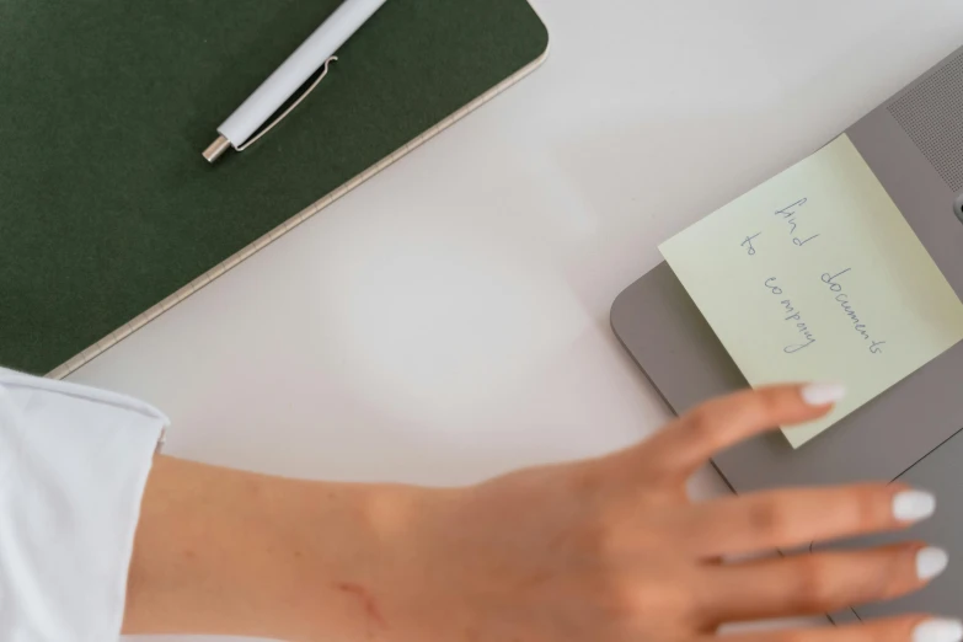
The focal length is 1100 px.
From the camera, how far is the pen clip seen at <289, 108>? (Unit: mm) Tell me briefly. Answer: The depth of the pen clip seen at <289, 108> is 344 millimetres.
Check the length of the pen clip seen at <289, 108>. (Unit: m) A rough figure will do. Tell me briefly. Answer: The physical length of the pen clip seen at <289, 108> comes to roughly 0.04 metres.
